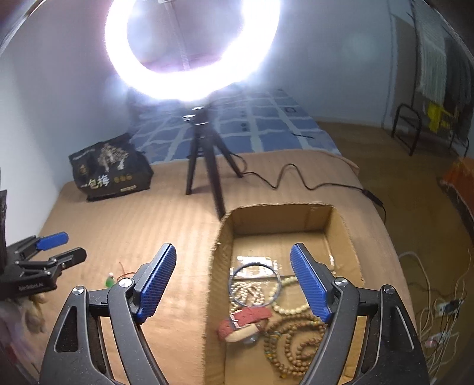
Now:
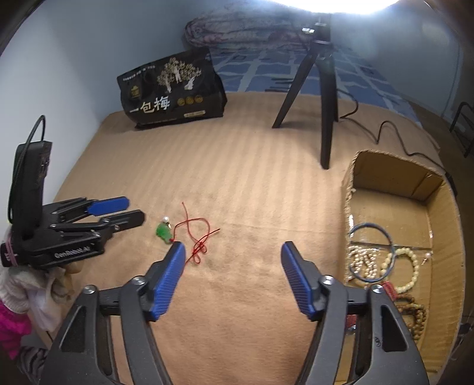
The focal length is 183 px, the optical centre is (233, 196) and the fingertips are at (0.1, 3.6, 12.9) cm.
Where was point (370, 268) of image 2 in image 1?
[257, 297]
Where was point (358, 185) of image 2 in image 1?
[246, 233]
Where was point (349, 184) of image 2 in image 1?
[216, 239]
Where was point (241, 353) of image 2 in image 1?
[168, 363]
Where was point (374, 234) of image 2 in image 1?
[261, 270]
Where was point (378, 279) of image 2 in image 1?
[266, 305]
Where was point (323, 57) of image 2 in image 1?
[203, 136]
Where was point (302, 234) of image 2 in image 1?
[199, 277]
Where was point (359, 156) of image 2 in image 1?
[232, 213]
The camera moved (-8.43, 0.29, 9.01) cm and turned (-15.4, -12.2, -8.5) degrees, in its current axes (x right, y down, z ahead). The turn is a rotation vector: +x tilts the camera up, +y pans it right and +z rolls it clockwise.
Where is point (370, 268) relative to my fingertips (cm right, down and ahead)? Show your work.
In image 1: (257, 297)
Lens distortion: too large to triangulate
Depth ≈ 14.5 cm
Right of the camera ≈ 14.9 cm
Down from the camera ≈ 7.7 cm
From the fingertips = (right, down, depth) − fingertips = (14.9, 7.7, 14.5) − (0.1, 3.6, 12.9) = (14.8, 4.1, 1.6) cm
Between the fingers? no
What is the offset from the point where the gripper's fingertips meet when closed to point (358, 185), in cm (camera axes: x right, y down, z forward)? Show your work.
In image 1: (246, 233)
Lens distortion: too large to triangulate
Depth ≈ 19.8 cm
Right of the camera ≈ 16.3 cm
Down from the camera ≈ -1.4 cm
From the fingertips = (right, down, depth) − fingertips = (16.3, -1.4, 19.8) − (0.1, 3.6, 12.9) = (16.2, -5.0, 6.9) cm
Between the fingers? no
